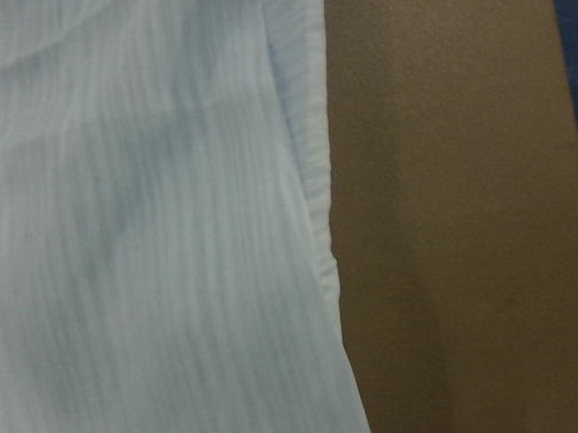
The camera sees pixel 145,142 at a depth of 16.7 cm.
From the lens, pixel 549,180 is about 15.9 cm away.
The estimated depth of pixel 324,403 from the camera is 15.4 cm.
